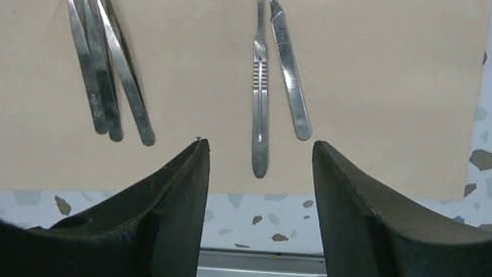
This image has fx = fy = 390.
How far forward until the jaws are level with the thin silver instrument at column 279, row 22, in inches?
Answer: Something like 5.1 in.
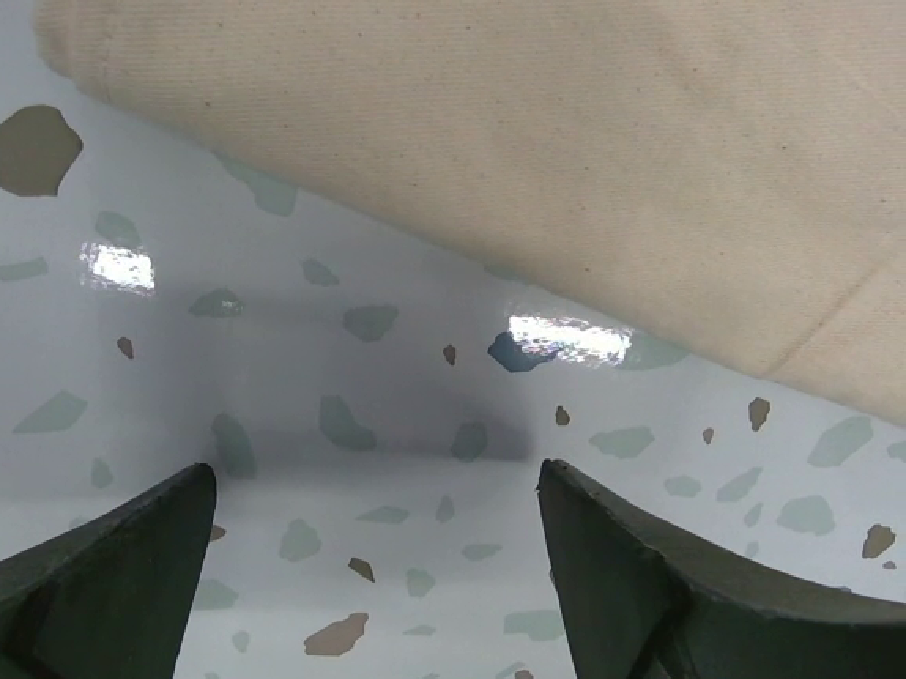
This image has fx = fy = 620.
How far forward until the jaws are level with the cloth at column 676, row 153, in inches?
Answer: Something like 1.5 in.
